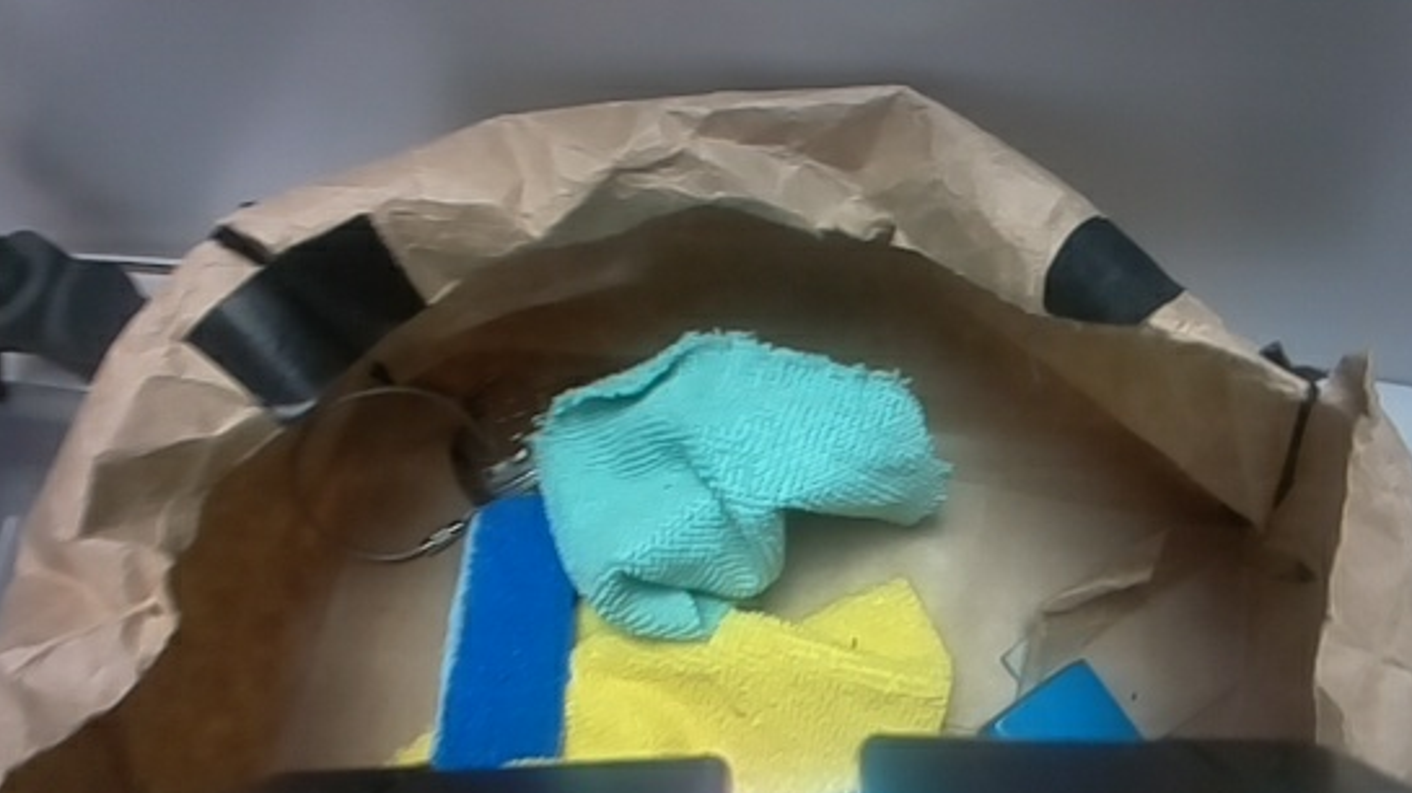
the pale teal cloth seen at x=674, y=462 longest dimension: 9 centimeters.
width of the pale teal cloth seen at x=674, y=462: 6 centimeters.
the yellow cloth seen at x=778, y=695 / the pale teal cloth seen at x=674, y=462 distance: 6 centimeters.
